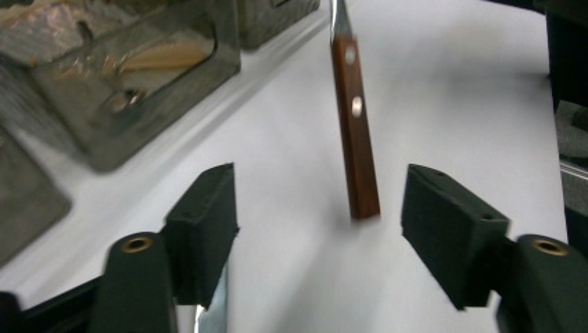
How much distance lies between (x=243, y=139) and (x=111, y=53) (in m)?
0.094

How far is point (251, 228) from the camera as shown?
6.80 inches

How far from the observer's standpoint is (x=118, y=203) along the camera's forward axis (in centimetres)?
17.7

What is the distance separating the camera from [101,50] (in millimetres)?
152

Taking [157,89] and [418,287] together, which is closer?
[418,287]

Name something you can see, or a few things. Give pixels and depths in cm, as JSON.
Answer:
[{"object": "knife", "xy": [355, 131], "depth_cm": 13.9}]

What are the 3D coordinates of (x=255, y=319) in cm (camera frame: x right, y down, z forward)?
(-1.8, 7.3, 14.2)

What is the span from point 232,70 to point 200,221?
217 mm

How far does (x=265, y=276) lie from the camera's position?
0.155m

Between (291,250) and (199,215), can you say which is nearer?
(199,215)

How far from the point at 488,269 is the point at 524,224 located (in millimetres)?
154

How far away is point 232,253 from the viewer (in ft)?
0.532

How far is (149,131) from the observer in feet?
0.667

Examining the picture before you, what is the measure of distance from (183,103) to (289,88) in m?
0.089

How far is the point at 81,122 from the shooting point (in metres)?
0.160

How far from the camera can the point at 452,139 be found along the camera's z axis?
232 mm

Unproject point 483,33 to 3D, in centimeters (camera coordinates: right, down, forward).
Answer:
(22.6, -15.8, 35.6)

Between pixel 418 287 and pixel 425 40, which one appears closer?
pixel 418 287
